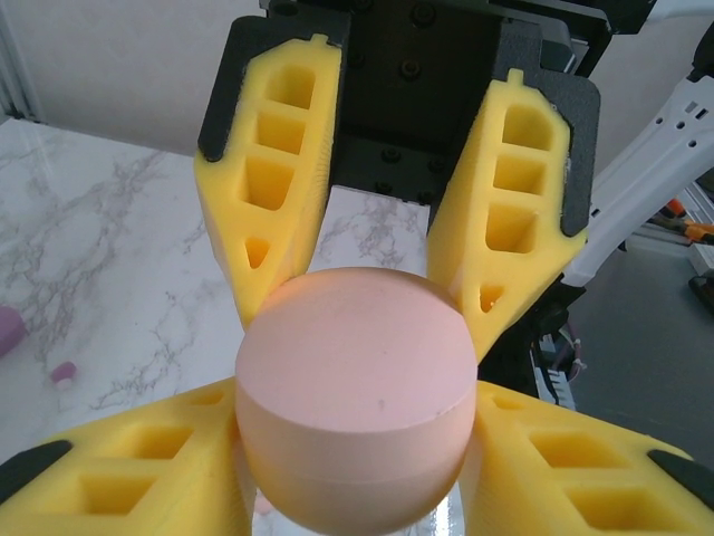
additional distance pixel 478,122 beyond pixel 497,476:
3.8 centimetres
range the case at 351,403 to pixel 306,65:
7.3 centimetres
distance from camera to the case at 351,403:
6.0 centimetres
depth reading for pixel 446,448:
6.4 centimetres
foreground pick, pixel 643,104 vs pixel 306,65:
Pixel 306,65
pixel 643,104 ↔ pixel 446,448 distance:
77.2 centimetres
